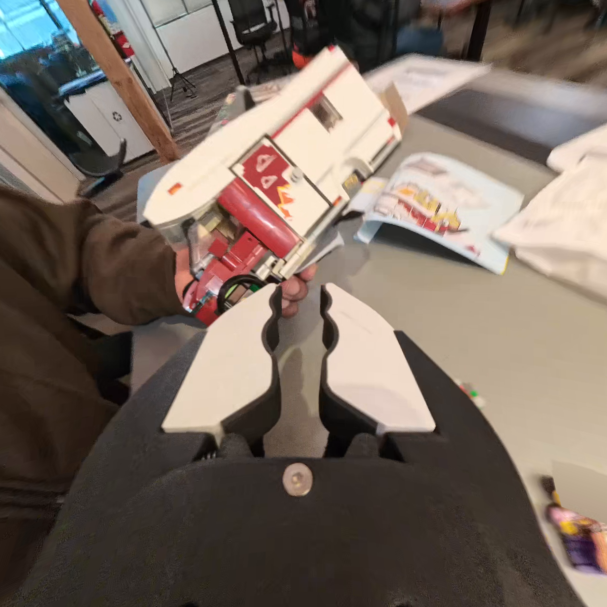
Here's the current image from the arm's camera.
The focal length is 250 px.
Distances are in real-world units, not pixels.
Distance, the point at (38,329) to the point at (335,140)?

That's roughly 34.2 cm.

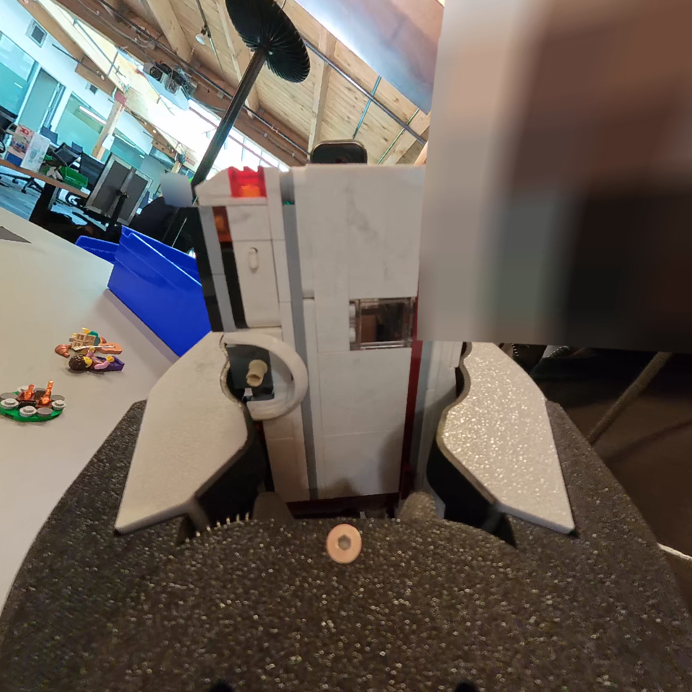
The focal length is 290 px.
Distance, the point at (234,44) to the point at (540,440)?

That's roughly 563.4 cm.

